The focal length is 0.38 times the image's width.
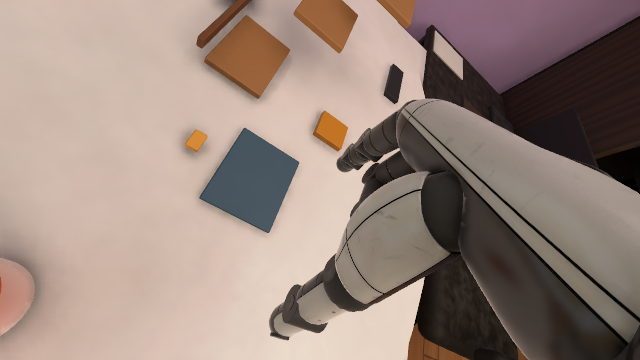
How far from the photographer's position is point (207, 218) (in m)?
0.41

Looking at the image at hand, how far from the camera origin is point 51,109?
0.35m

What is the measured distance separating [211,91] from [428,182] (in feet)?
1.60

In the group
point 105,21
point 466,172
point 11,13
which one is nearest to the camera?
point 466,172

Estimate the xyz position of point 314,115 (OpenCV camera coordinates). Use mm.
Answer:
(-13, -153, 610)

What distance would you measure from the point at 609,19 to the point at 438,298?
1.49 m

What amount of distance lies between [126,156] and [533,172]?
460mm

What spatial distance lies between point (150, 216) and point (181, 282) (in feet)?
0.34

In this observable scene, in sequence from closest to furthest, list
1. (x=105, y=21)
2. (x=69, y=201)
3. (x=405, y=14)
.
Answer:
(x=69, y=201)
(x=105, y=21)
(x=405, y=14)

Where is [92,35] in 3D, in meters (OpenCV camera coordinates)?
(-0.361, -0.229, 0.409)

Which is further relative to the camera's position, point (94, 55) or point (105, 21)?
point (105, 21)

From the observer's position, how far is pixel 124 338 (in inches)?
12.25

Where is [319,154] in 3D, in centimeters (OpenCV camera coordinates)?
(-0.1, -5.7, 57.7)

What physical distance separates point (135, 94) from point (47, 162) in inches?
5.97

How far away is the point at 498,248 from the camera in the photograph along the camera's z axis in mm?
74

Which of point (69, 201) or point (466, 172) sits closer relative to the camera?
point (466, 172)

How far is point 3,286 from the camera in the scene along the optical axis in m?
0.22

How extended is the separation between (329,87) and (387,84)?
0.792ft

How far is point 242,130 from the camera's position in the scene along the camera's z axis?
48.6 centimetres

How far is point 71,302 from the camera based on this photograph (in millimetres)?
298

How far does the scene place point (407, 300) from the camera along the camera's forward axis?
0.57 m

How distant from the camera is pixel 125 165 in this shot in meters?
0.37
